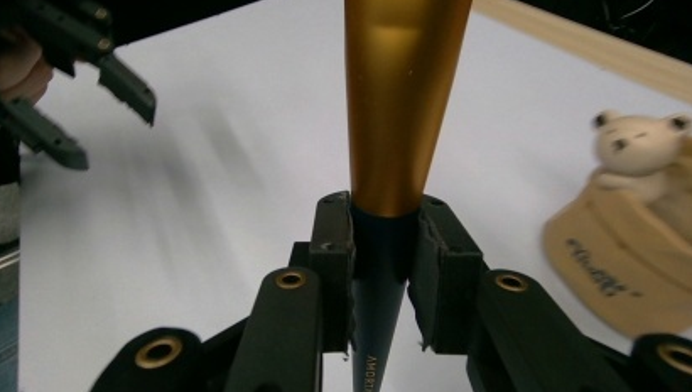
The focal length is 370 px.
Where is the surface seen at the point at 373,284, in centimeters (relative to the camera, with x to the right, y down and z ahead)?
(0.7, 2.2, 9.2)

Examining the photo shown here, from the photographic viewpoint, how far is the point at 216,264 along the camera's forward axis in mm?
249

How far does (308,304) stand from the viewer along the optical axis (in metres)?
0.061

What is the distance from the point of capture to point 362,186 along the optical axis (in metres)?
0.083

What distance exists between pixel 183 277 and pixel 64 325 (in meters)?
0.077

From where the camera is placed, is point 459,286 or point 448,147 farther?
point 448,147

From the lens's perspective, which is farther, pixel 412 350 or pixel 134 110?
pixel 134 110

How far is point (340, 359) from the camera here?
0.660 ft

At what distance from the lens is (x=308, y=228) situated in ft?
0.847

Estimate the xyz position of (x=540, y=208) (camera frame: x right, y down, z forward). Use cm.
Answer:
(13.1, 0.9, 24.6)

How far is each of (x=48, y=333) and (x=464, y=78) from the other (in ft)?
1.251

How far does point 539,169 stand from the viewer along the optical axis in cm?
26.7

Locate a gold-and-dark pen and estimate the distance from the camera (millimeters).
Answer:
(399, 119), 68 millimeters

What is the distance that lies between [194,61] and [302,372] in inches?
18.11

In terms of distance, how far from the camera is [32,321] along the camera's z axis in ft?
0.769

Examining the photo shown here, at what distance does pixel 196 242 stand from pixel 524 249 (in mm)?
221

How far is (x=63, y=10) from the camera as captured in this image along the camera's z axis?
21.3cm

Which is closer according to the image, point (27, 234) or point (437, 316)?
point (437, 316)
